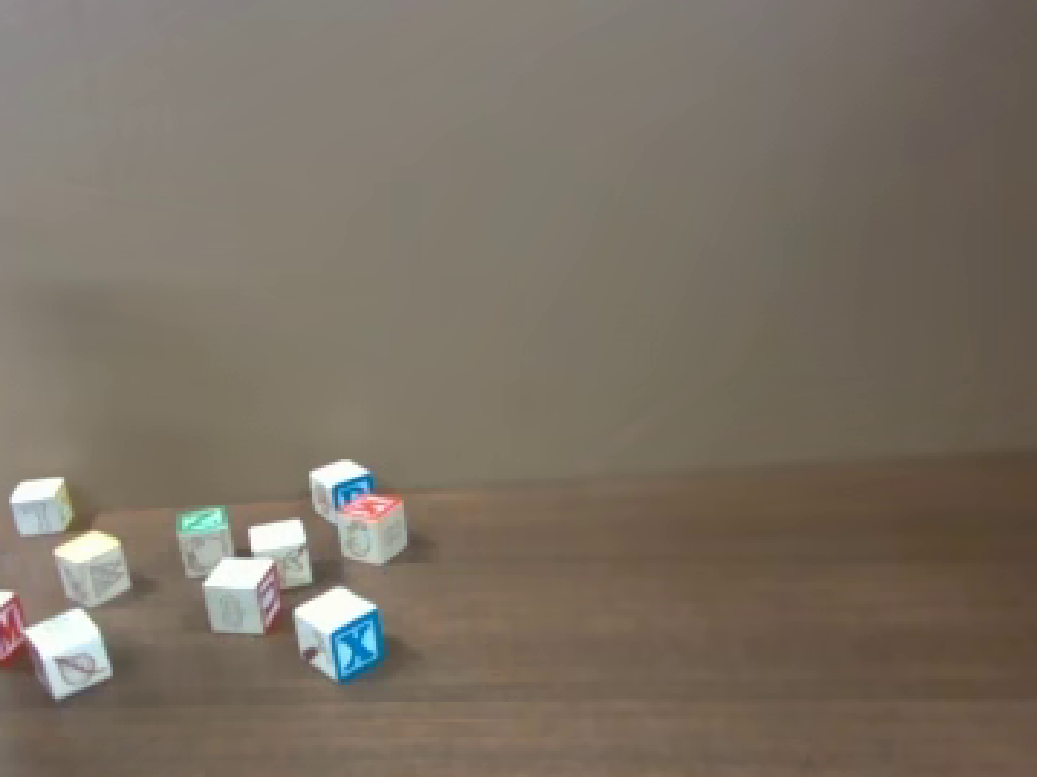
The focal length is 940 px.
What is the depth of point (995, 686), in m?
0.398
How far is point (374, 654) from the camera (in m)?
0.458
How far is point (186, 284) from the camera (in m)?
0.598
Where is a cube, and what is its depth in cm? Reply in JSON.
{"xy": [246, 579], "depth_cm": 49.7}
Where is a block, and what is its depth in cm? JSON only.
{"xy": [336, 619], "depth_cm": 44.7}
